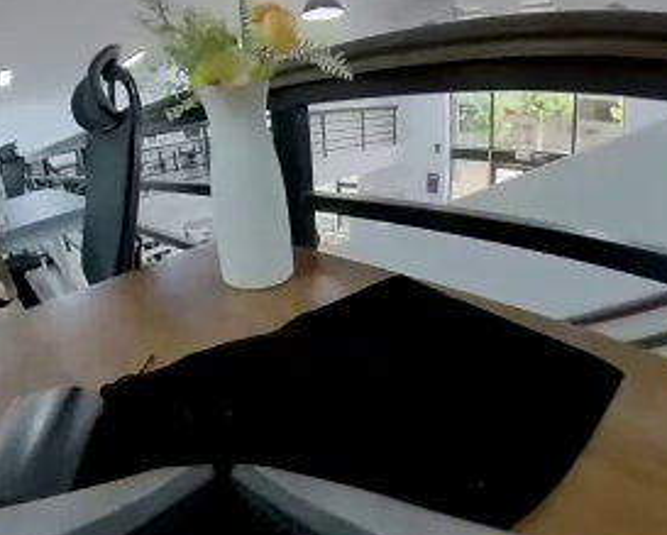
Q: Which is at less depth: pixel 274,28 or pixel 331,10? Answer in a sentence.
A: Pixel 274,28 is nearer the lens.
Q: Work out whether pixel 262,228 or pixel 382,6 is the more distant one. Answer in a sentence.
A: Pixel 382,6 is the more distant one.
Q: Tell me if pixel 98,260 is farther away than pixel 157,52.
A: Yes
Q: Does pixel 62,206 lie beyond 3000 mm of the camera?
A: No
Q: What is the direct line distance between pixel 274,28 and pixel 382,6? No need to be exact. Tell me briefly.
A: Looks like 5559 mm.
Q: Next, the distance between pixel 331,10 and pixel 98,260. No need to be exact. Tell me briefly.
A: Straight line: 4393 mm.
